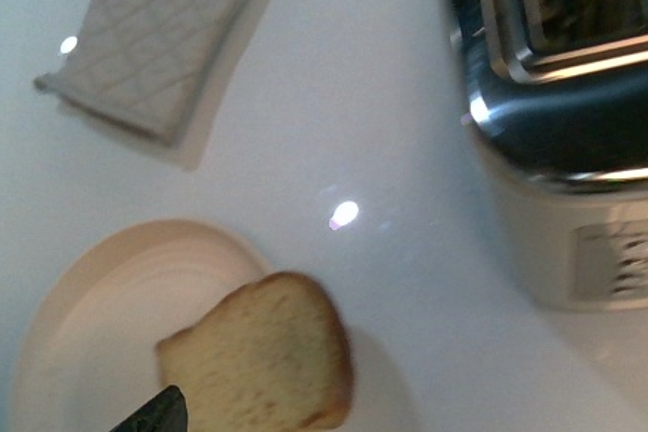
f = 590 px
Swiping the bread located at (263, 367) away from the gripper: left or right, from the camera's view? left
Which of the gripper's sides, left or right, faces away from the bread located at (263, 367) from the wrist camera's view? right
